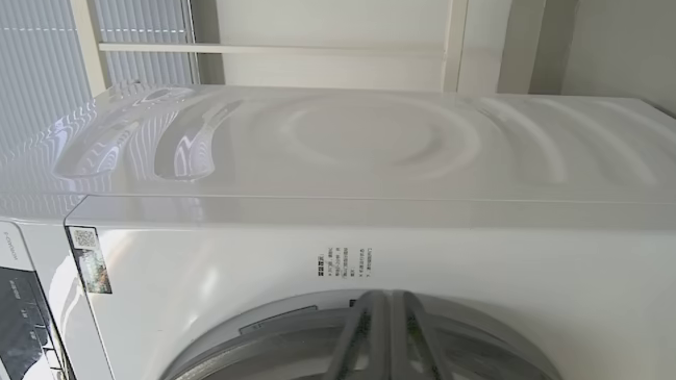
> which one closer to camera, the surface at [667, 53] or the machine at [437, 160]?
machine at [437, 160]
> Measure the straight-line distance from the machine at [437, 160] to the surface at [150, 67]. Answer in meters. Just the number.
0.906
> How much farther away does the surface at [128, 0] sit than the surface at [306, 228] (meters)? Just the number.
0.750
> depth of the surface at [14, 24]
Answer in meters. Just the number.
1.193
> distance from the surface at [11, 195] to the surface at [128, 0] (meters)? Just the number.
0.829
